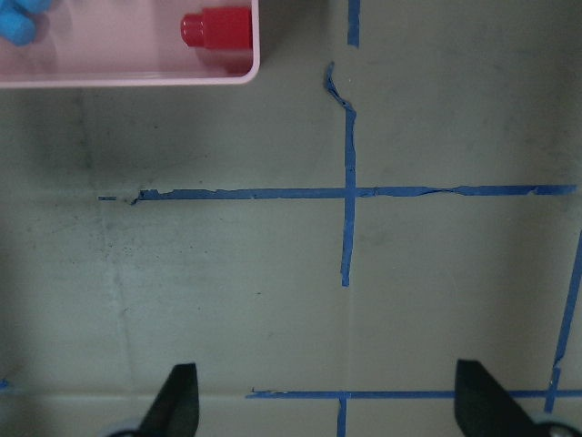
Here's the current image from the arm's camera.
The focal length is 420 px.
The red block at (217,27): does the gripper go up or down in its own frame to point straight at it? In the end effector's frame, pointing straight at the red block at (217,27) requires the gripper to move up.
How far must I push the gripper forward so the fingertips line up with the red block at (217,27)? The approach depth from the fingertips to the red block at (217,27) is about 21.1 centimeters.
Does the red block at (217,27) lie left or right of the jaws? Relative to the gripper, the red block at (217,27) is on the left.
